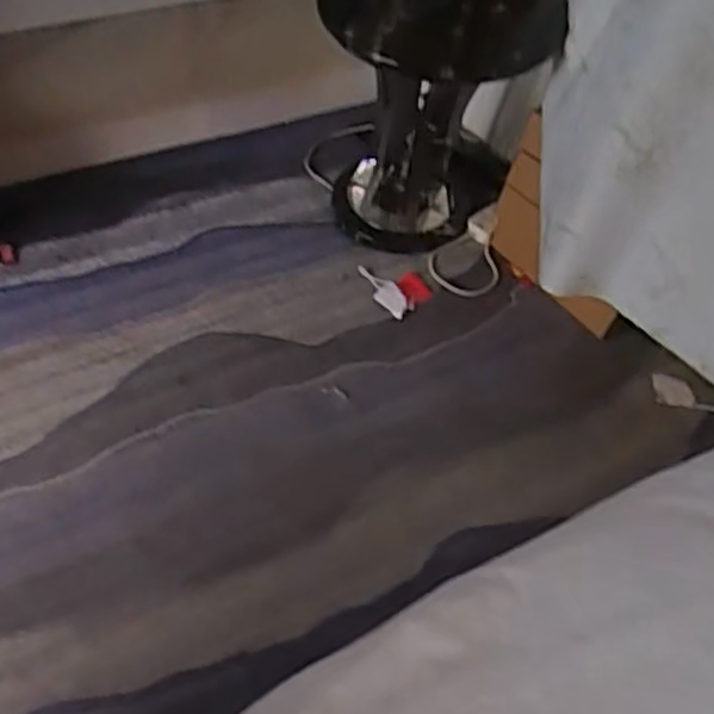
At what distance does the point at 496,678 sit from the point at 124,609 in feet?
2.180

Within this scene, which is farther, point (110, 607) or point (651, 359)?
point (651, 359)

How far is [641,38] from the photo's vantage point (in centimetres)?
129.3

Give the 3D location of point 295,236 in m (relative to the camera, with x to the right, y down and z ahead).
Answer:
(-0.148, -0.278, 1.800)

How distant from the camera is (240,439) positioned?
140.3cm

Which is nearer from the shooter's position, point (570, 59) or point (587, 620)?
point (587, 620)

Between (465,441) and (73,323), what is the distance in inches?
32.11

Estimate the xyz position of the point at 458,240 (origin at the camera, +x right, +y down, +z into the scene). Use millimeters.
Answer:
(225, -268, 1839)

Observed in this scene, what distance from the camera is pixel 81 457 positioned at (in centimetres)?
131.4

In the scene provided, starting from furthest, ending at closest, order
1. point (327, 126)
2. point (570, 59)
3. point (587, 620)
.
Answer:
point (327, 126) > point (570, 59) > point (587, 620)

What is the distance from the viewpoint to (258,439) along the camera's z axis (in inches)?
55.54

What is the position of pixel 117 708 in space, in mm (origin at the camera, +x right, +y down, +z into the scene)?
(-334, 490, 1038)

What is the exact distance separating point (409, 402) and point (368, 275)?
34.2 cm

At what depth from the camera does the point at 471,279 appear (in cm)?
178.0

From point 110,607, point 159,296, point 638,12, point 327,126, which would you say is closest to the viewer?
point 110,607

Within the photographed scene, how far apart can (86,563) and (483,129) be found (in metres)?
1.478

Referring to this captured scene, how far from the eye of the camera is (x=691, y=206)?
133.9 centimetres

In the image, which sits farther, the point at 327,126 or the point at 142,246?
the point at 327,126

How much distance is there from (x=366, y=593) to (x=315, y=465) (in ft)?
0.832

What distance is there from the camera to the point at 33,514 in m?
1.234

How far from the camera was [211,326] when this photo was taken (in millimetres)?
1572

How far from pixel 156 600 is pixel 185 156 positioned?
46.78 inches

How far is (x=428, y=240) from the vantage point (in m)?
1.835
